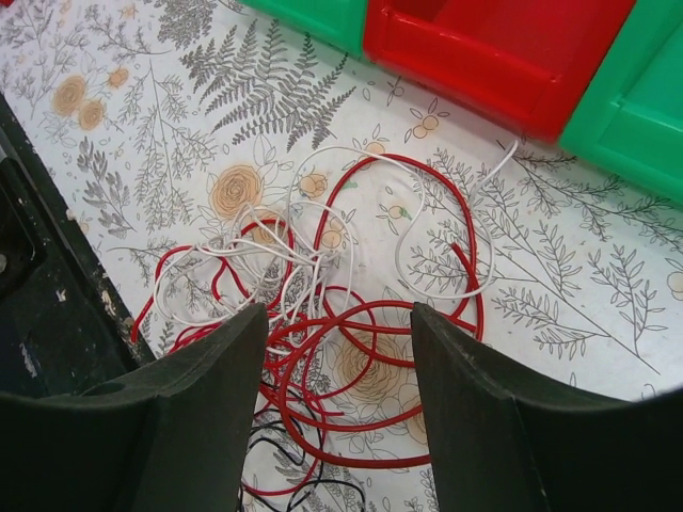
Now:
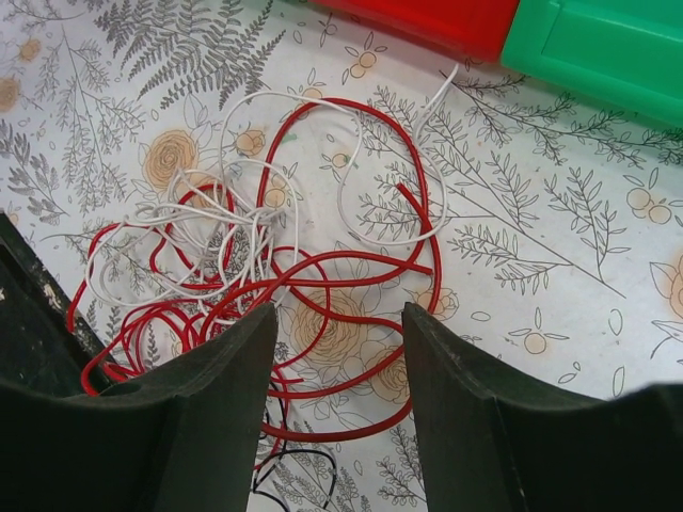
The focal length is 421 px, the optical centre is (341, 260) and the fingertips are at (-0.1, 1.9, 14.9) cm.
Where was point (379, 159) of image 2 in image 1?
[433, 215]
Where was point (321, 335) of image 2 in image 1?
[364, 374]
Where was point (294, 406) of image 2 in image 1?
[330, 438]
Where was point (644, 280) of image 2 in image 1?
[679, 359]
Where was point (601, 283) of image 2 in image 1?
[636, 357]
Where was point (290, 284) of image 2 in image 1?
[341, 324]
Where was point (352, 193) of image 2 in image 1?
[405, 244]
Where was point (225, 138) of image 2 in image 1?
[290, 178]
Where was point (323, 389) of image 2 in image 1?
[360, 425]
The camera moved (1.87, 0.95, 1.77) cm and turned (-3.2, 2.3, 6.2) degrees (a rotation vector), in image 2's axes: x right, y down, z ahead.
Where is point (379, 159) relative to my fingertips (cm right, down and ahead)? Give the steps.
In image 1: (433, 215)
Lens distortion: small
Corrected for the turn = (433, 215) rotated by (3.2, -2.3, -6.2) degrees = (409, 183)
Disparity in x = 409 − 379 = 30 px
Pixels from centre = 409 − 341 = 68 px
Depth = (focal length × move right − pixels from centre × move ahead) / disparity = (421 × 1.87 − 68 × 1.77) / 30 = (787.27 − 120.36) / 30 = 666.91 / 30 = 22.2 cm
Right of the camera = (x − centre x) × depth / focal length = (379 − 341) × 22.2 / 421 = 2.0 cm
Down from the camera = (y − centre y) × depth / focal length = (159 − 260) × 22.2 / 421 = -5.3 cm
From the fingertips = (right, down, depth) − fingertips = (2.0, -5.3, 22.2) − (-0.1, 1.9, 14.9) = (2.1, -7.2, 7.3) cm
Is that point where the fingertips would close? no
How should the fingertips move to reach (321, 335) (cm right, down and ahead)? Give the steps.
In image 1: (364, 374)
Lens distortion: small
Corrected for the turn = (364, 374) rotated by (3.2, -2.3, -6.2) degrees = (358, 347)
Disparity in x = 358 − 321 = 37 px
Pixels from centre = 358 − 341 = 17 px
Depth = (focal length × move right − pixels from centre × move ahead) / disparity = (421 × 1.87 − 17 × 1.77) / 37 = (787.27 − 30.09) / 37 = 757.18 / 37 = 20.5 cm
Right of the camera = (x − centre x) × depth / focal length = (321 − 341) × 20.5 / 421 = -1.0 cm
Down from the camera = (y − centre y) × depth / focal length = (335 − 260) × 20.5 / 421 = 3.7 cm
From the fingertips = (right, down, depth) − fingertips = (-1.0, 3.7, 20.5) − (-0.1, 1.9, 14.9) = (-0.9, 1.8, 5.6) cm
Is that point where the fingertips would close? no
